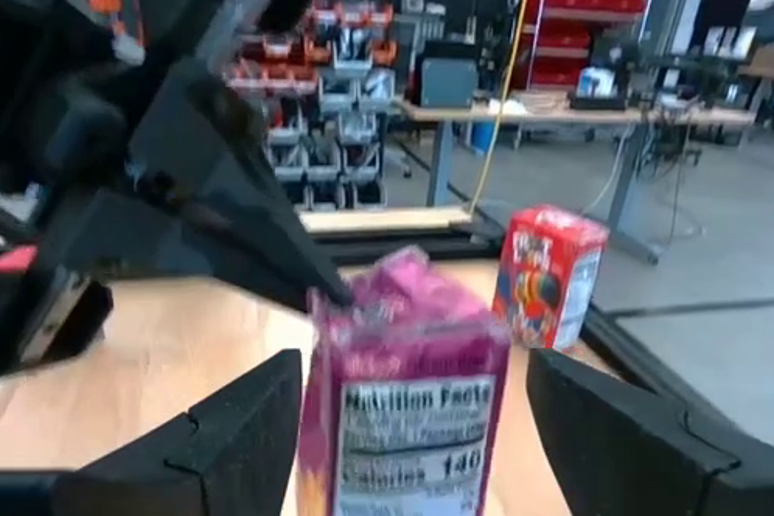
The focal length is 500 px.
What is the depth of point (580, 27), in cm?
451.5
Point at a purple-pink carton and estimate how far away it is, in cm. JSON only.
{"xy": [409, 359], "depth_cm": 10.5}
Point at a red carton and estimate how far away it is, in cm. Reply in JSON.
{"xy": [554, 243], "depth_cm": 40.9}
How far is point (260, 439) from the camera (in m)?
0.08
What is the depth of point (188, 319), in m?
0.48
